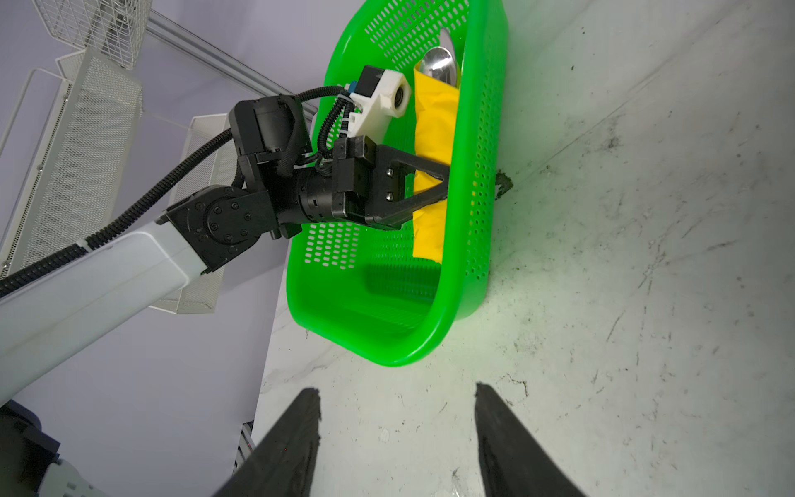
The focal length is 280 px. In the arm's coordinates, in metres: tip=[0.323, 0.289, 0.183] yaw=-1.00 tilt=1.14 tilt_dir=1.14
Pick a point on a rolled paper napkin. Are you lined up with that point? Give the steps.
Rolled paper napkin: at (433, 121)
Going straight down, the gripper lands at: (570, 382)
Error right in the picture ≈ -0.039 m
Error up in the picture ≈ 0.202 m
Picture right, in the arm's axes = (cos(yaw), sin(yaw)) = (cos(-1.00), sin(-1.00)) = (0.540, -0.841)
Picture up, in the arm's axes = (-sin(yaw), cos(yaw)) = (0.841, 0.540)
Move = error right × picture right + error up × picture up = -0.039 × (0.540, -0.841) + 0.202 × (0.841, 0.540) = (0.149, 0.142) m
Target = tip + move = (0.323, 0.289) + (0.149, 0.142) = (0.472, 0.431) m
Distance to move = √(0.149² + 0.142²) = 0.206 m
Lined up (within 0.02 m)? 0.206 ≥ 0.02, so no
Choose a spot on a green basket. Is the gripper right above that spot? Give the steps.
Green basket: at (429, 344)
Going straight down, the gripper lands at: (570, 382)
Error right in the picture ≈ -0.053 m
Error up in the picture ≈ 0.023 m
Picture right, in the arm's axes = (cos(yaw), sin(yaw)) = (cos(-1.00), sin(-1.00)) = (0.540, -0.841)
Picture up, in the arm's axes = (-sin(yaw), cos(yaw)) = (0.841, 0.540)
Move = error right × picture right + error up × picture up = -0.053 × (0.540, -0.841) + 0.023 × (0.841, 0.540) = (-0.009, 0.057) m
Target = tip + move = (0.323, 0.289) + (-0.009, 0.057) = (0.314, 0.346) m
Distance to move = √((-0.009)² + 0.057²) = 0.058 m
Lined up (within 0.02 m)? 0.058 ≥ 0.02, so no
